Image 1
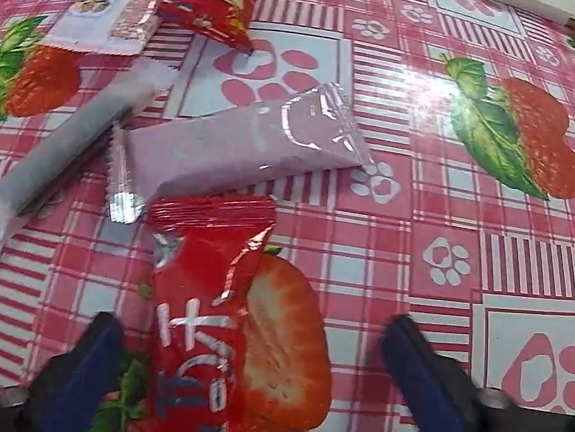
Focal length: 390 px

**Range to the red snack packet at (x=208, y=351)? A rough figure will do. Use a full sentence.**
The camera's distance to the red snack packet at (x=208, y=351) comes out to 0.10m.

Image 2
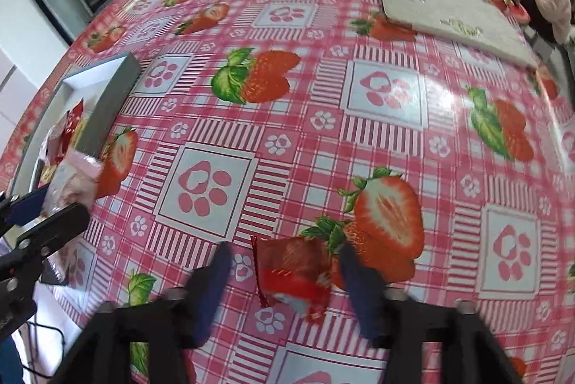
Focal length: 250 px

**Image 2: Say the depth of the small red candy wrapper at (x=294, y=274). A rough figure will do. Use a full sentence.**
In camera coordinates, the small red candy wrapper at (x=294, y=274) has a depth of 0.14m.

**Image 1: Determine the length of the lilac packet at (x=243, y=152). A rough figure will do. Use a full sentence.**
Measured end to end, the lilac packet at (x=243, y=152) is approximately 0.09m.

